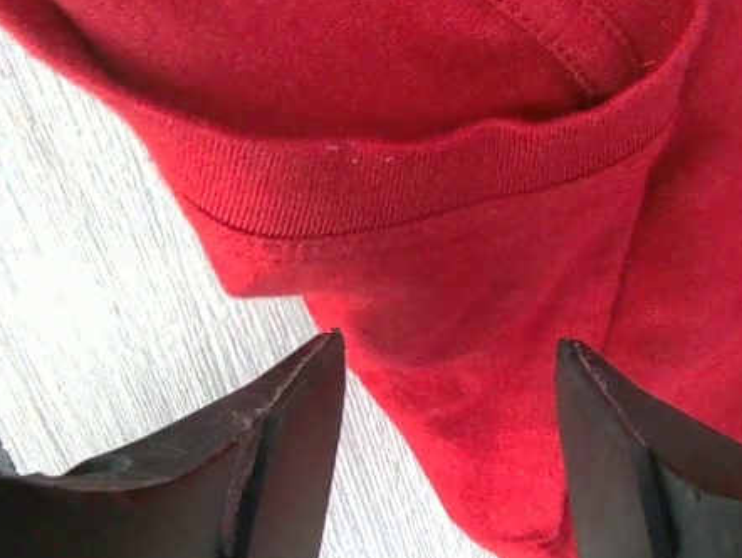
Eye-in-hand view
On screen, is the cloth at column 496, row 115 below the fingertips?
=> No
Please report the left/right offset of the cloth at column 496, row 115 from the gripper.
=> Right 0.9 centimeters
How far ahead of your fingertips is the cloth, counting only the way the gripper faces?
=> 1.2 centimeters
